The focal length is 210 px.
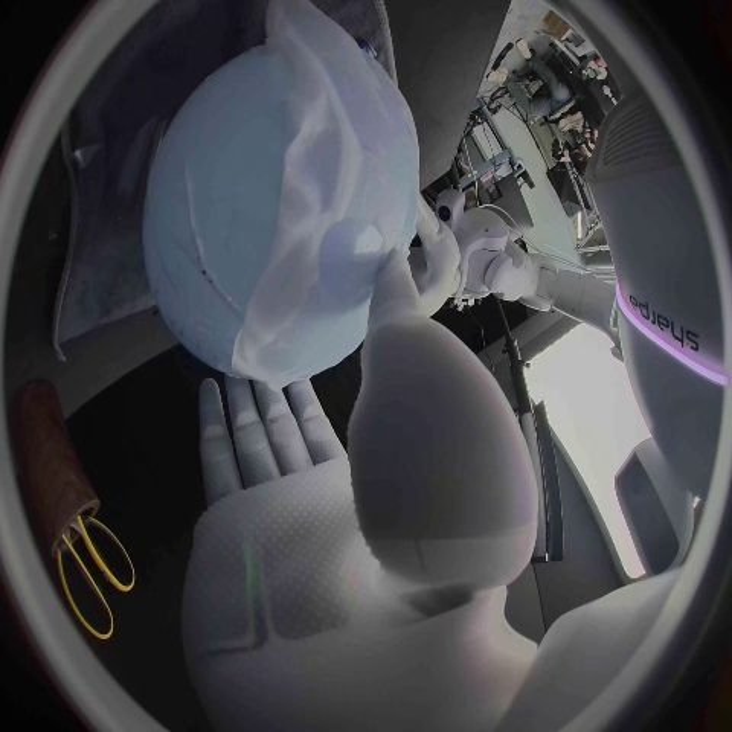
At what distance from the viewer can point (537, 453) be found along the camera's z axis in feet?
1.431

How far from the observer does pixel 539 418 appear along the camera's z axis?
0.464 meters

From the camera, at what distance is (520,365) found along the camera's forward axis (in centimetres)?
57.0

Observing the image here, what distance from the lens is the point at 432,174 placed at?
440 millimetres
